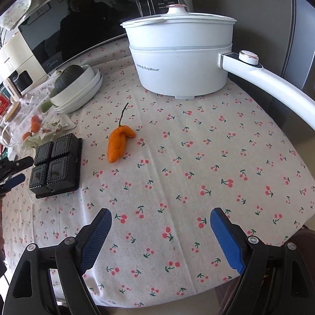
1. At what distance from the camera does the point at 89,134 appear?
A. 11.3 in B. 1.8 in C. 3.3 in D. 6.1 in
A. 11.3 in
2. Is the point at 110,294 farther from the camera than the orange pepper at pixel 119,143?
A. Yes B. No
B. No
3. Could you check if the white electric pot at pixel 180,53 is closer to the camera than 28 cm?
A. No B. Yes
B. Yes
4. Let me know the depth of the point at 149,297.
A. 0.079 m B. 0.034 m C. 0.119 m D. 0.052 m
C. 0.119 m
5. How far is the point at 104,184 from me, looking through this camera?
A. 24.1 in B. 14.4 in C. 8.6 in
C. 8.6 in
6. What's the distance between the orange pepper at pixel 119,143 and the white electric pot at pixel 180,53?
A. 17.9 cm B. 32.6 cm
A. 17.9 cm
